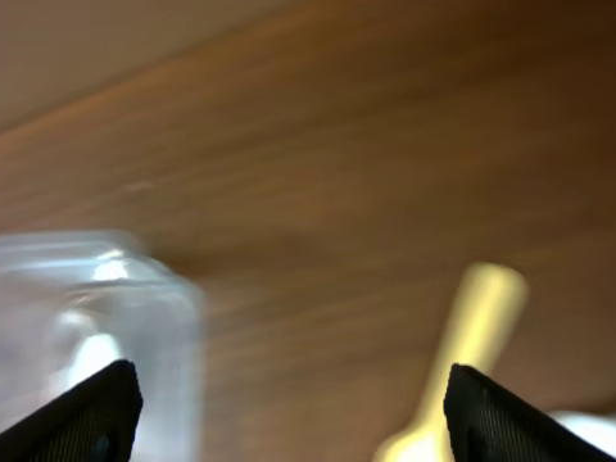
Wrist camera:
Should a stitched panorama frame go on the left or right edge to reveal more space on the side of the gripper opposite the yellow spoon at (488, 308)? left
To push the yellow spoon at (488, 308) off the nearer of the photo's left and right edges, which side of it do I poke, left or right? left
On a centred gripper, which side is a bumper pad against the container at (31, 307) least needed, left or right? right
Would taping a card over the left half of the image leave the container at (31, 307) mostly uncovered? no
